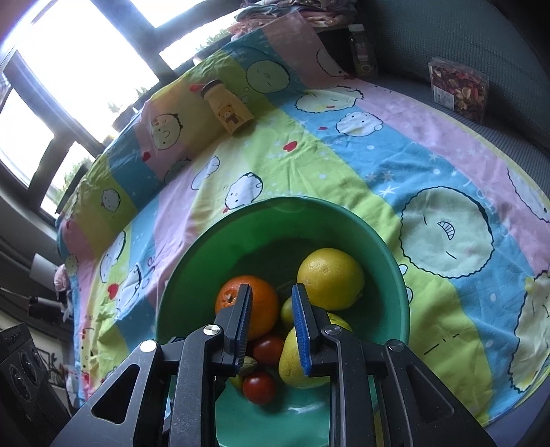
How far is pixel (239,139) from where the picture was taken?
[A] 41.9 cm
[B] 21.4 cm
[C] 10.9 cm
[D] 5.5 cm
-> A
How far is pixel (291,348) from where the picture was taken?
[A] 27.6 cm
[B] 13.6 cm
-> B
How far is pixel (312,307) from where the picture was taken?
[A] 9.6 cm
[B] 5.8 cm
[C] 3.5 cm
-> A
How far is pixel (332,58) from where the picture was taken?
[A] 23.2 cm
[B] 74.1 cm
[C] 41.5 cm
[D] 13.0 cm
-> C
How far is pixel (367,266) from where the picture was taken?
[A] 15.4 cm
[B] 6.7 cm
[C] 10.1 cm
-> A
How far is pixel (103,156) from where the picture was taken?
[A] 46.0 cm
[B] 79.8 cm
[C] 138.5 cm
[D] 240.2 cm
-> A
